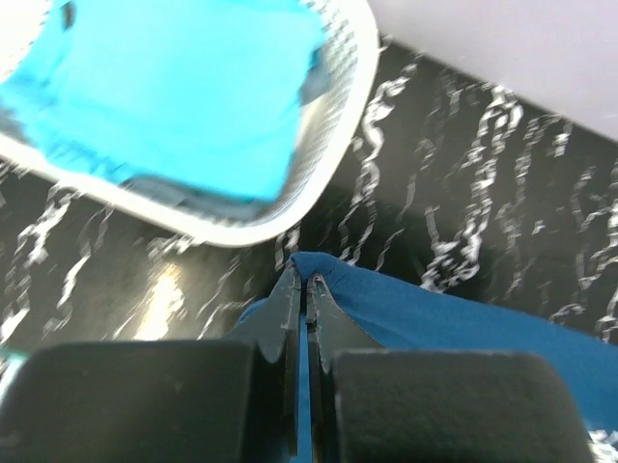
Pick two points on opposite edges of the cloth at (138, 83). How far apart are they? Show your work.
True size ≈ 23.3 cm
Edge pixels: (19, 68), (299, 104)
Size in the image = √((299 - 19)² + (104 - 68)²) = 282 px
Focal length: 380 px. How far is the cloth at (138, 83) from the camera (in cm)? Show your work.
Distance = focal length × true size / size in the image = 380 × 23.3 / 282 = 31.4 cm
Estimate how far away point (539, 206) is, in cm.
42.6
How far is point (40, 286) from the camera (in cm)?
35.3
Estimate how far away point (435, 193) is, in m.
0.408
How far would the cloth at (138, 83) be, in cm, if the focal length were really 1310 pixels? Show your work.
Distance = focal length × true size / size in the image = 1310 × 23.3 / 282 = 108.2 cm
